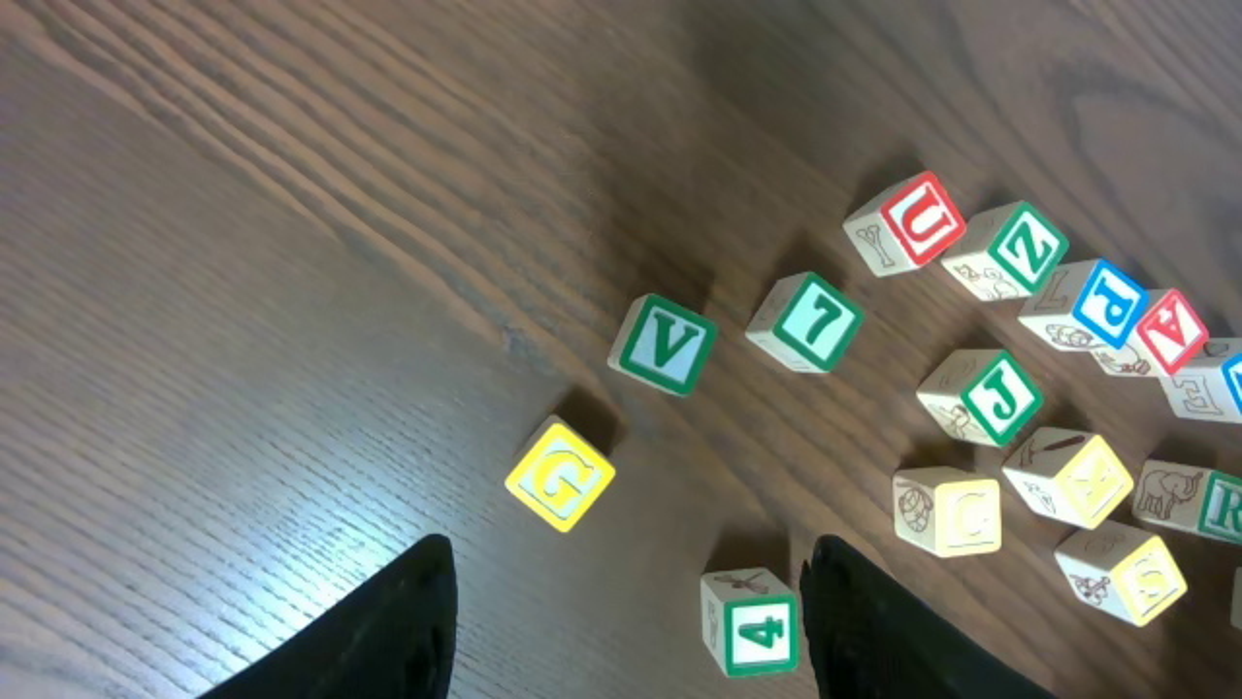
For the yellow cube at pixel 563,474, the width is 1.2 inches.
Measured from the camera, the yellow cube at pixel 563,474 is 9.0 inches away.
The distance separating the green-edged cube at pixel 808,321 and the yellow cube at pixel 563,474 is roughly 4.3 inches.
